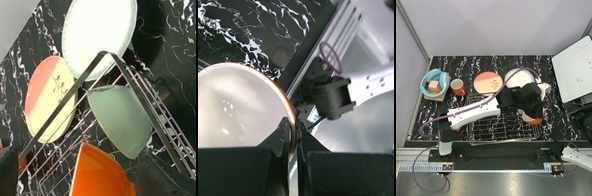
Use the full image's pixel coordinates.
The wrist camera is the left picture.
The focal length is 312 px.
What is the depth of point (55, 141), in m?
0.73
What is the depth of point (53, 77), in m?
0.74
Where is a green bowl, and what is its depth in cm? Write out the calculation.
Location: (121, 118)
Endpoints: (103, 130), (142, 107)
Apparent size = sqrt((142 - 103)^2 + (130 - 107)^2) = 45 px
Actual size: about 6.2 cm
Distance from the camera = focal length * actual size / apparent size = 312 * 6.2 / 45 = 43.0 cm
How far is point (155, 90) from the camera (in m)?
0.52
